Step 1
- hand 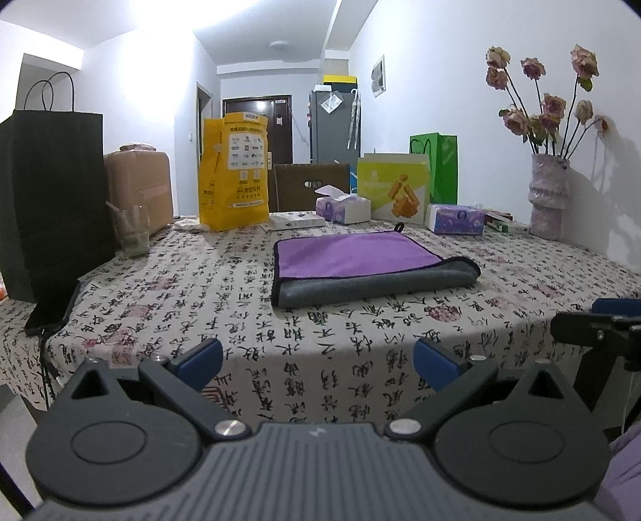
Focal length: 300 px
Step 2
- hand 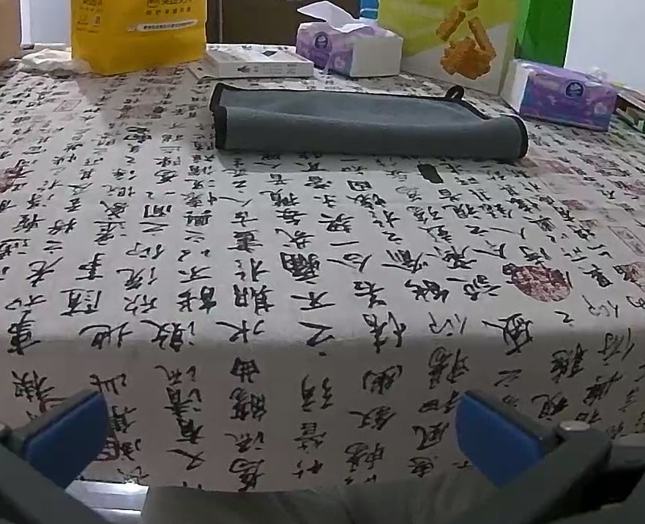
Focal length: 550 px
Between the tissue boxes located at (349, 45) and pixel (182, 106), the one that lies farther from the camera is the tissue boxes located at (349, 45).
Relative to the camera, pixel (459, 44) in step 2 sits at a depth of 0.739 m.
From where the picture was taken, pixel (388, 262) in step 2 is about 0.317 m away.
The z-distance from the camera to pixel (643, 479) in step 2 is 0.070 m.
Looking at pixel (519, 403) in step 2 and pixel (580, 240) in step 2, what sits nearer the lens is pixel (519, 403) in step 2.
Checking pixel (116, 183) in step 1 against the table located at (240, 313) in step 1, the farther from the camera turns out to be pixel (116, 183) in step 1.
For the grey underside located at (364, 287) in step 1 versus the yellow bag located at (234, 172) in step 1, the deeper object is the yellow bag.
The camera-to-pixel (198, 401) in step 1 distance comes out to 0.068 m.
